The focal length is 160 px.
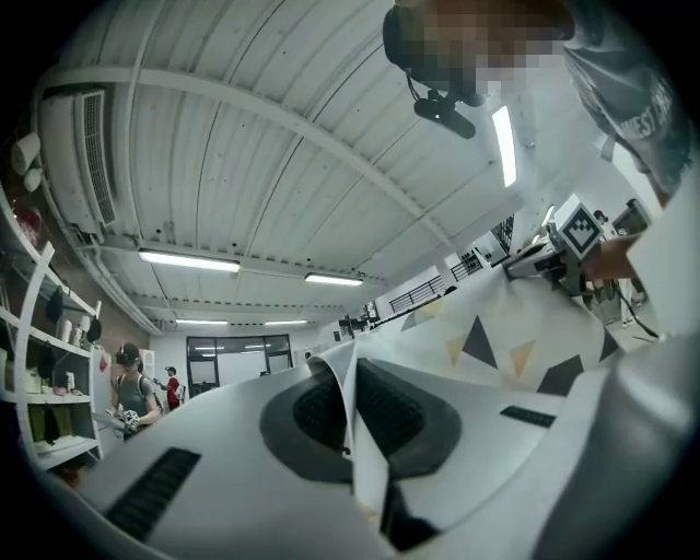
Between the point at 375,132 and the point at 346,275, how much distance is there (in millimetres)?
2681

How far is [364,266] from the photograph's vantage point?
3461 millimetres

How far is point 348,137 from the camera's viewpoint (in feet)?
3.89

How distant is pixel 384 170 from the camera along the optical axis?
157.6 centimetres

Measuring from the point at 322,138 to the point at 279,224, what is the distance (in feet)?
3.86

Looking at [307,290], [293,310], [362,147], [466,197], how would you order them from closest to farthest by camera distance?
[362,147] < [466,197] < [307,290] < [293,310]

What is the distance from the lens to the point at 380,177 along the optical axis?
4.711 ft

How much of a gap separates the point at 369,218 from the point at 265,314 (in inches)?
141.83

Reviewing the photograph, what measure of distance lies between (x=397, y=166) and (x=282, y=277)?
2594mm

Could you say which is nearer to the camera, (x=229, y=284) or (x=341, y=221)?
(x=341, y=221)

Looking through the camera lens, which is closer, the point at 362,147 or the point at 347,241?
the point at 362,147

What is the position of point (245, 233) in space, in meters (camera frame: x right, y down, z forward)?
(-1.358, -0.609, 1.818)

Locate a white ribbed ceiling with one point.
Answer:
(275,132)

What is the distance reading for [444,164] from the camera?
1.61m

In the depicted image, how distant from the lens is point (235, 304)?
339.7 centimetres

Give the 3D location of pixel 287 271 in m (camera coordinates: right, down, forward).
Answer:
(-1.063, -0.162, 2.525)

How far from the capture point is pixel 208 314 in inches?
123.06

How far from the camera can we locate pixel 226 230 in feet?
5.46
